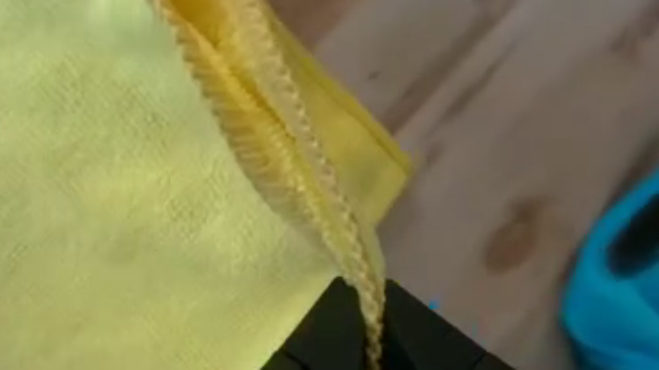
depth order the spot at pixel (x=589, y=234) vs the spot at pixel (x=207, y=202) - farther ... the spot at pixel (x=589, y=234)
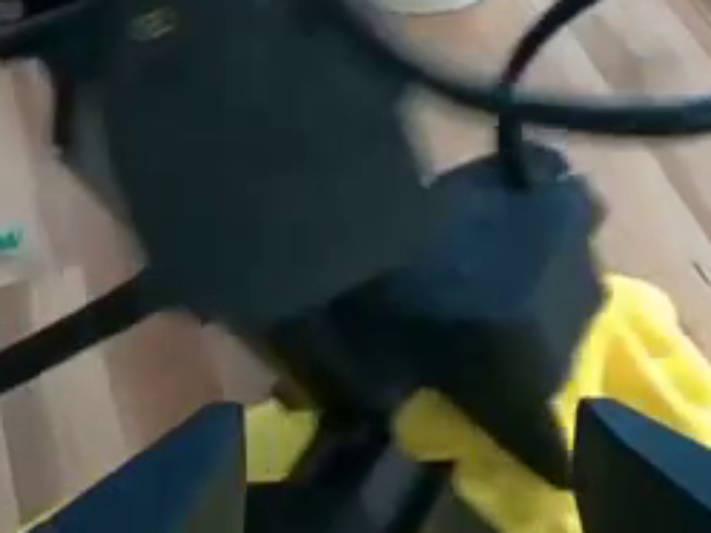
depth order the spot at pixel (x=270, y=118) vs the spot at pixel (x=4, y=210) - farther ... the spot at pixel (x=4, y=210)
